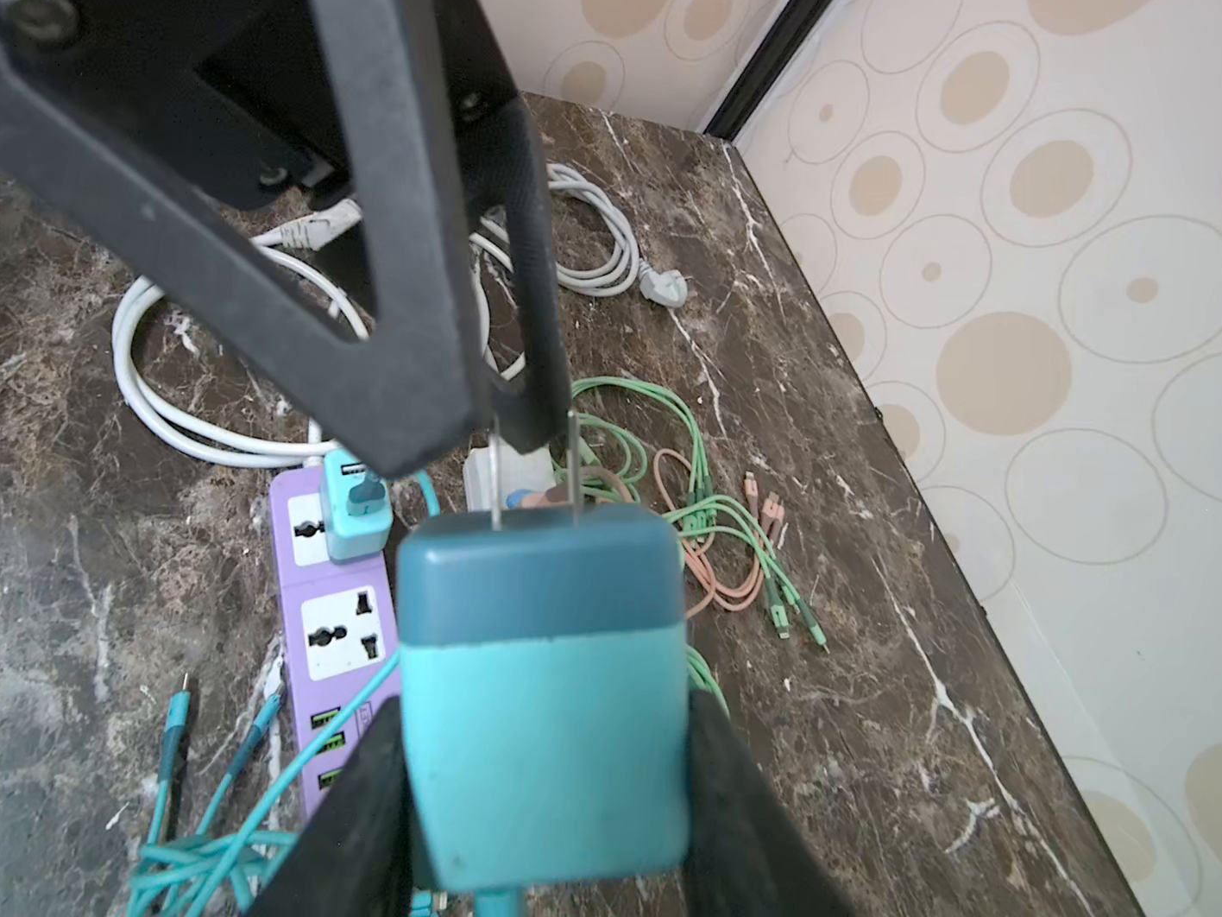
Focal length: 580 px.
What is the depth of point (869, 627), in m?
0.443
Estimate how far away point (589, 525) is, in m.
0.084
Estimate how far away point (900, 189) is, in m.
0.603
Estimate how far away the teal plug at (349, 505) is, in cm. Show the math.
True size: about 2.9 cm
Opposite edges: (323, 507), (390, 502)
Size in pixels = sqrt((390 - 323)^2 + (507 - 502)^2) = 67 px
Distance from the camera = focal length * true size / size in pixels = 580 * 2.9 / 67 = 25.1 cm
